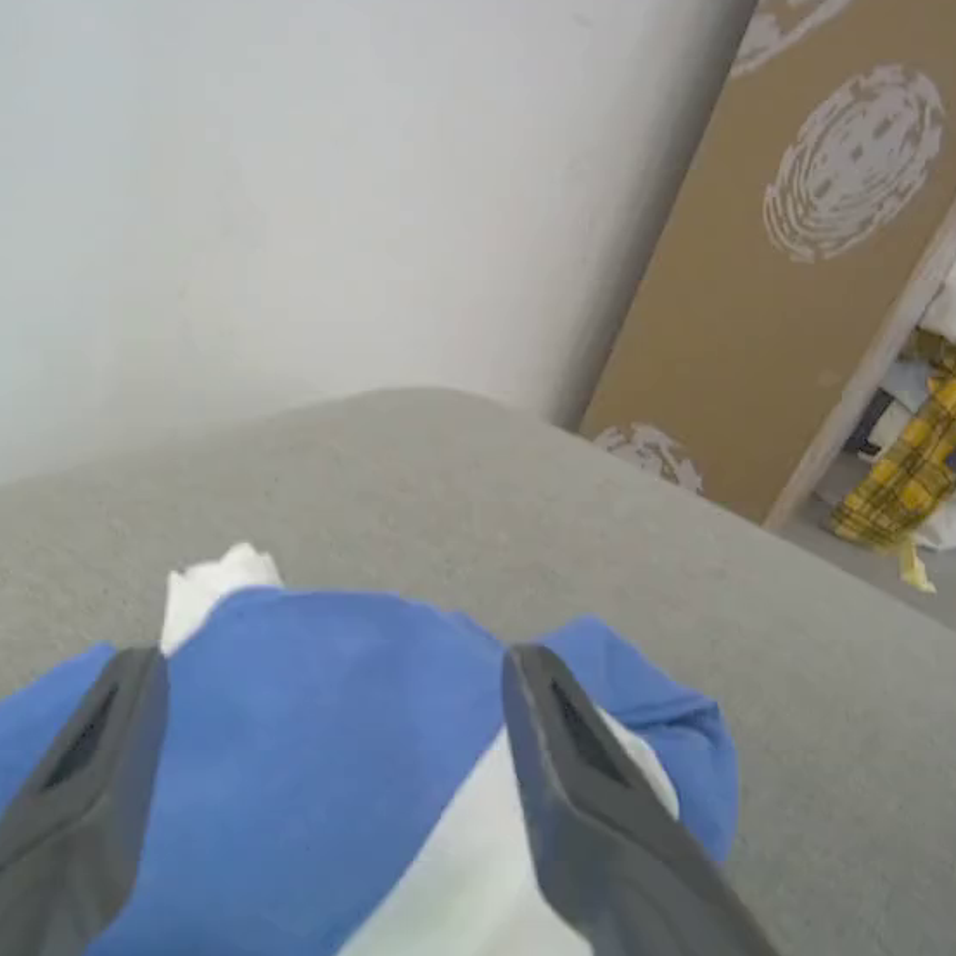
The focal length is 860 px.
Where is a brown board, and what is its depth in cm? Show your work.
Position in the image: (806, 261)
Endpoints: (710, 125), (935, 243)
Size in the image = sqrt((935 - 710)^2 + (243 - 125)^2) = 254 px
Physical size ≈ 25.7 cm
Depth = focal length * physical size / size in the image = 860 * 25.7 / 254 = 87.0 cm
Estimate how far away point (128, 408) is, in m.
0.562
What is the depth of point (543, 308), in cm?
87.1
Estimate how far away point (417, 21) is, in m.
0.561
